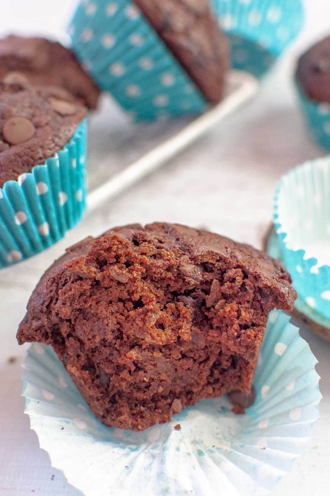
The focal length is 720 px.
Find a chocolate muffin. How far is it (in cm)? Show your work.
Pixel: (155, 318)
Opposite edges: (19, 339), (294, 298)
Apparent span = sqrt((294 - 19)^2 + (339 - 298)^2) = 278 px
Actual span: about 7.4 cm
Depth = focal length * actual span / apparent span = 720 * 7.4 / 278 = 19.2 cm
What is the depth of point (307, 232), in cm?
24.8
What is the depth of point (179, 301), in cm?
19.4
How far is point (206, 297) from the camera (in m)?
0.194
